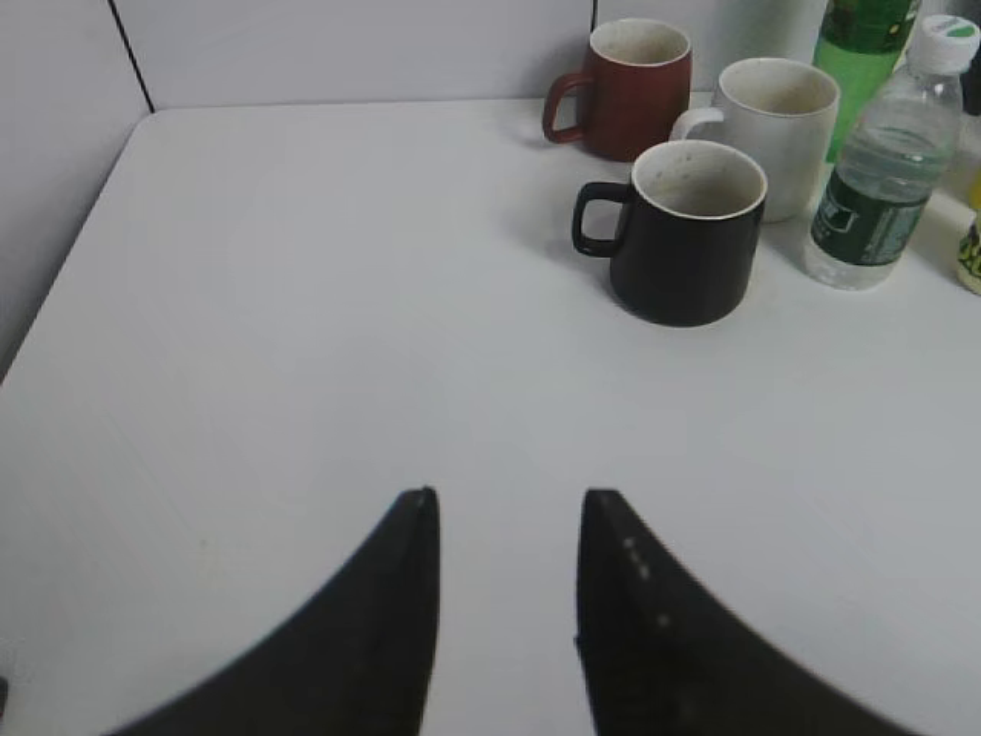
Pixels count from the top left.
<question>Align with the bottle located at (900,146): left or right?
a. right
b. left</question>
<answer>a</answer>
<question>how much further does the gripper need to advance to be level with the bottle located at (900,146)
a. 66cm
b. 35cm</question>
<answer>b</answer>
